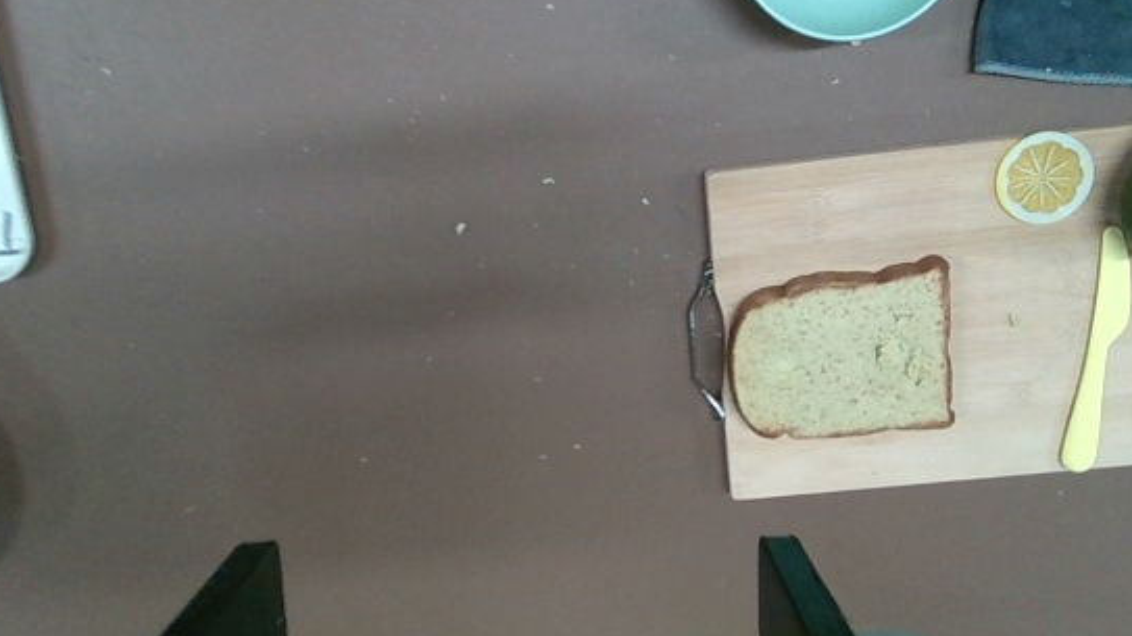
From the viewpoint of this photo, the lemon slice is 49.7 centimetres away.
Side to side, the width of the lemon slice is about 5.9 centimetres.
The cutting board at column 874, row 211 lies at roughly 50.9 centimetres from the camera.
